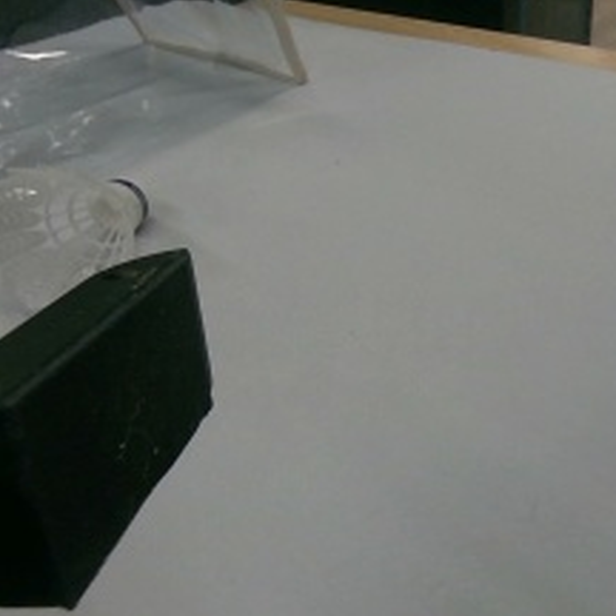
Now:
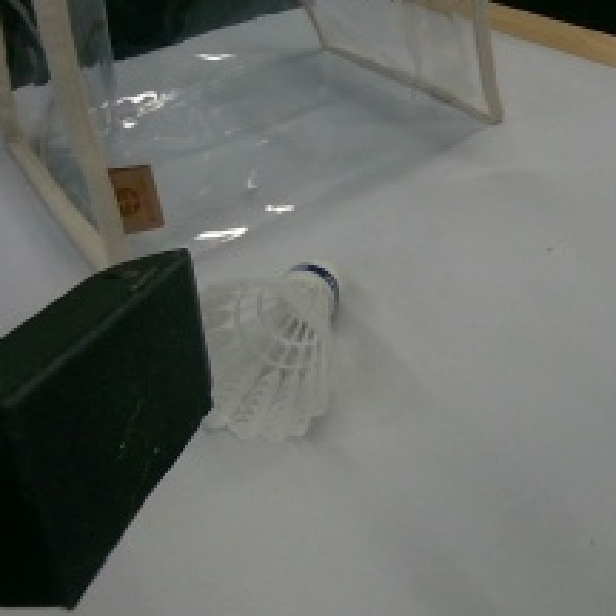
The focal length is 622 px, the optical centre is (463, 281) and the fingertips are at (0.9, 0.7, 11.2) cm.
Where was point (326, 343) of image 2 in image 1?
[137, 241]
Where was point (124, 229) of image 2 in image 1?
out of view
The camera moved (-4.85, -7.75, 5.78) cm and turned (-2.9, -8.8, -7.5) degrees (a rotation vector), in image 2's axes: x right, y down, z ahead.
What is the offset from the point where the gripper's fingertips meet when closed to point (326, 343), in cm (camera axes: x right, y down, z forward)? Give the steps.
Same point in image 1: (137, 241)
Lens distortion: small
Corrected for the turn = (137, 241) rotated by (2.9, 8.8, 7.5) degrees = (258, 179)
Shift in y = 179 − 343 = -164 px
Pixels from centre = 179 − 281 = -102 px
Depth = (focal length × move down − pixels from centre × move ahead) ÷ shift = (622 × (-7.75) − (-102) × 5.78) ÷ (-164) = (-4820.5 − (-589.56)) ÷ (-164) = -4230.94 ÷ (-164) = 25.8 cm
Right of the camera = (x − centre x) × depth ÷ focal length = (326 − 463) × 25.8 ÷ 622 = -5.7 cm
Down from the camera = (y − centre y) × depth ÷ focal length = (343 − 281) × 25.8 ÷ 622 = 2.6 cm
Offset = (right, down, depth) − fingertips = (-5.7, 2.6, 25.8) − (0.9, 0.7, 11.2) = (-6.6, 1.9, 14.6) cm
If I closed now, would that point be between the fingertips? no
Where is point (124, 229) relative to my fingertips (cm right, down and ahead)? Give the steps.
Same point in image 1: out of view, so can't triangulate
Depth by eye ≈ 28.1 cm
Right of the camera ≈ -15.5 cm
Down from the camera ≈ -2.4 cm
Offset = (right, down, depth) − fingertips = (-15.5, -2.4, 28.1) − (0.9, 0.7, 11.2) = (-16.4, -3.1, 16.9) cm
If I closed now, would that point be between the fingertips? no
